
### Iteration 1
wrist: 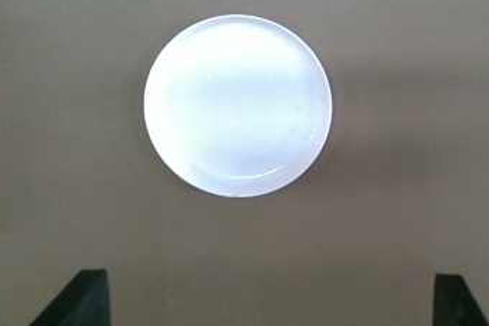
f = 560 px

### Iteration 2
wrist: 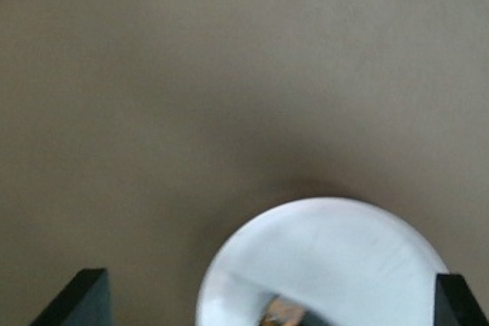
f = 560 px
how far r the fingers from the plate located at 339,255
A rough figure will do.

25 centimetres

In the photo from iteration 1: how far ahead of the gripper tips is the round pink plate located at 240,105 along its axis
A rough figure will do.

40 centimetres

